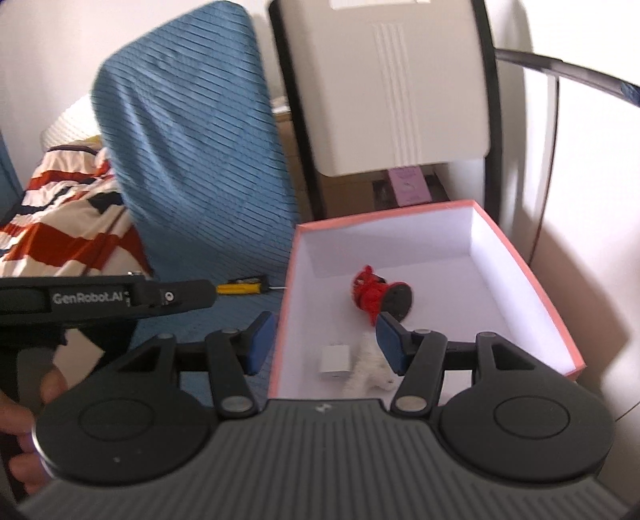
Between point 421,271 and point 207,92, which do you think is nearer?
point 207,92

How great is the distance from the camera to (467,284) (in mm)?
487

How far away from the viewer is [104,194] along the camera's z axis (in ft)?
1.947

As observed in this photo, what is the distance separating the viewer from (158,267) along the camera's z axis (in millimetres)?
579

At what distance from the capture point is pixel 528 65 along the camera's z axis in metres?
0.336

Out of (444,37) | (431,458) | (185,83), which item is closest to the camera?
(431,458)

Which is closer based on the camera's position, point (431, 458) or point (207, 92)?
point (431, 458)

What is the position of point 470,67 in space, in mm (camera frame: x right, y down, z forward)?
(224, -291, 347)

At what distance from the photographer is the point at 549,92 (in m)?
0.315

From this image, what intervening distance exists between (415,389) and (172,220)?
585 millimetres

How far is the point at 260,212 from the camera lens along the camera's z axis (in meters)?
0.508

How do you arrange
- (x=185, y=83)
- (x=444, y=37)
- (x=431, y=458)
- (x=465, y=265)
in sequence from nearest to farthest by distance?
(x=431, y=458), (x=444, y=37), (x=185, y=83), (x=465, y=265)

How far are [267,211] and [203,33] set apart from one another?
0.330 m

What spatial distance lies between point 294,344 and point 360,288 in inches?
5.75

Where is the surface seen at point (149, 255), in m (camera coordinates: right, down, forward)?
(-0.389, -0.001, 0.572)

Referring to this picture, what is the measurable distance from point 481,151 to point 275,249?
0.416m

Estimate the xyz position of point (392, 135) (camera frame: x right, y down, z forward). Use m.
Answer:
(0.105, -0.188, 0.426)

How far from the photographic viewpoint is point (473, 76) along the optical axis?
1.169 feet

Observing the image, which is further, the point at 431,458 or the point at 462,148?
the point at 462,148

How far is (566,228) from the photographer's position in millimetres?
392

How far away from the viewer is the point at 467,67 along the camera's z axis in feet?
1.140

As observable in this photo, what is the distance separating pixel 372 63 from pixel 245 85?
191 mm

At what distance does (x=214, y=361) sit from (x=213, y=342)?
0.013m
